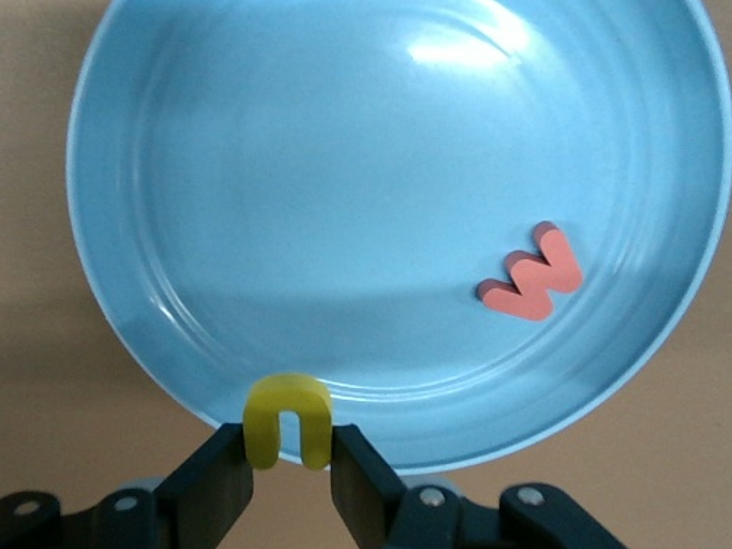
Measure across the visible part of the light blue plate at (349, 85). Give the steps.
Actual size ≈ 19.5 cm
Edges: (68, 177), (729, 177)
Size in the image = 729 − 68 = 661 px
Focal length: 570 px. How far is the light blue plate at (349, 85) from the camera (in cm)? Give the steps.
Distance from the camera = focal length × actual size ÷ size in the image = 570 × 19.5 ÷ 661 = 16.8 cm
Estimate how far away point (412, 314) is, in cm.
20.7
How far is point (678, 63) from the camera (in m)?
0.160
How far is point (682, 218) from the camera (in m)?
0.176
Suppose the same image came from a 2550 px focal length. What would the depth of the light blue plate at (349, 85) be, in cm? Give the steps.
Distance from the camera = focal length × actual size ÷ size in the image = 2550 × 19.5 ÷ 661 = 75.2 cm
